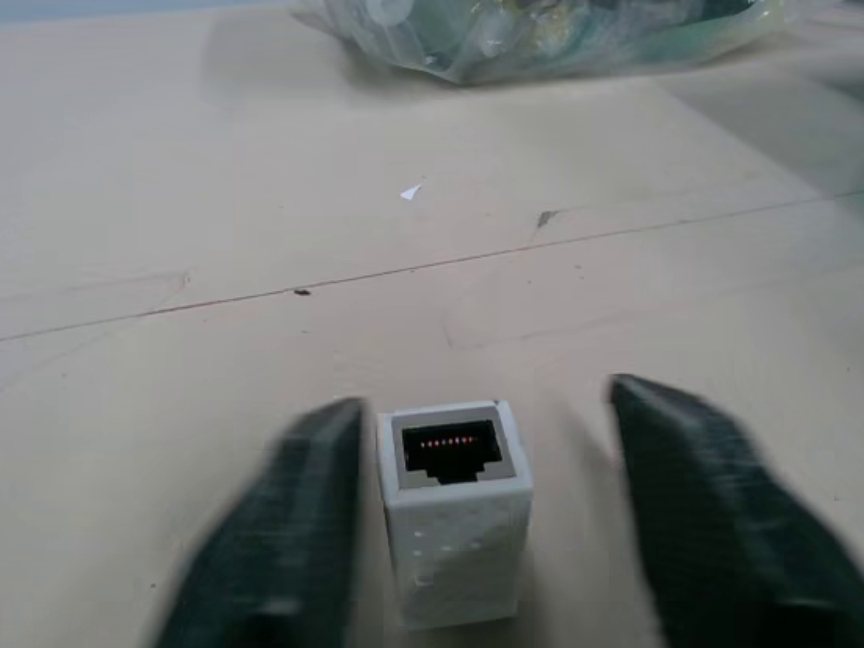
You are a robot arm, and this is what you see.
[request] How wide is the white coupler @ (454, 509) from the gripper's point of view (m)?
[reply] 0.020m
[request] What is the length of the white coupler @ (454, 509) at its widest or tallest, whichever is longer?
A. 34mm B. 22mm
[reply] A
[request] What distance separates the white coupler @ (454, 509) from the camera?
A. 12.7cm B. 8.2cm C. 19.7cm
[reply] B
